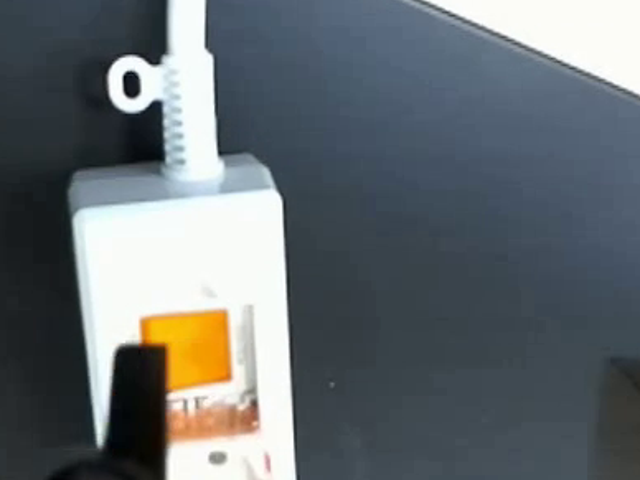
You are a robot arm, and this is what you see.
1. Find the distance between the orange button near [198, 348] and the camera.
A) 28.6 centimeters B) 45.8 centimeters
A
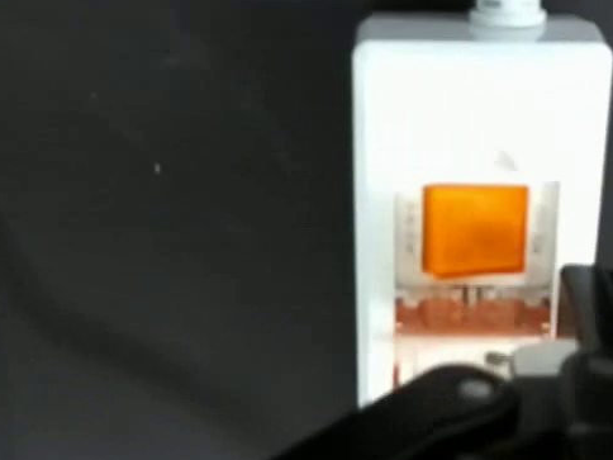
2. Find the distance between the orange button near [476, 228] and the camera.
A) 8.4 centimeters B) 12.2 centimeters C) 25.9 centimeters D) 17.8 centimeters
D
